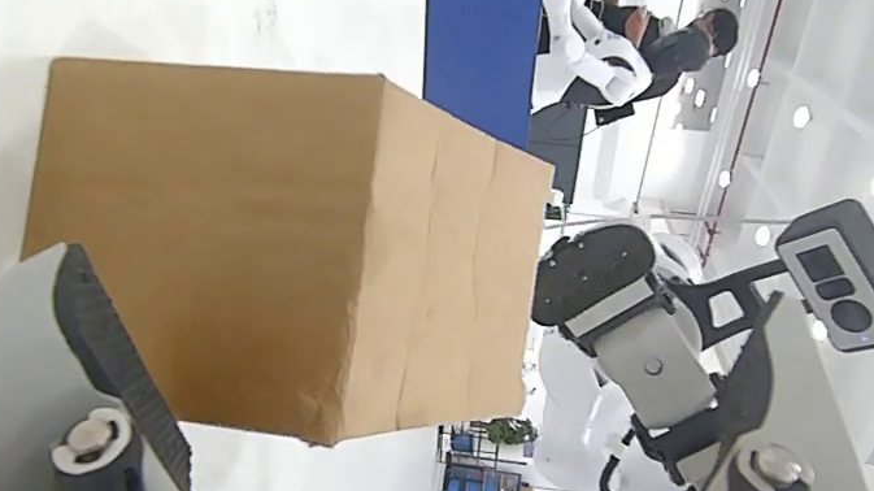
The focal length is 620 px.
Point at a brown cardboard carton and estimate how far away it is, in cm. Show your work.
Pixel: (312, 256)
Opposite edges: (258, 430), (304, 73)
Span in the image = √((304 − 258)² + (430 − 73)²) = 360 px
True span ≈ 7.9 cm
Depth = focal length × true span ÷ span in the image = 620 × 7.9 ÷ 360 = 13.6 cm
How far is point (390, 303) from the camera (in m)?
0.146
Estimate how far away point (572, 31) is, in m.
2.399
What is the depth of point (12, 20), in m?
0.130
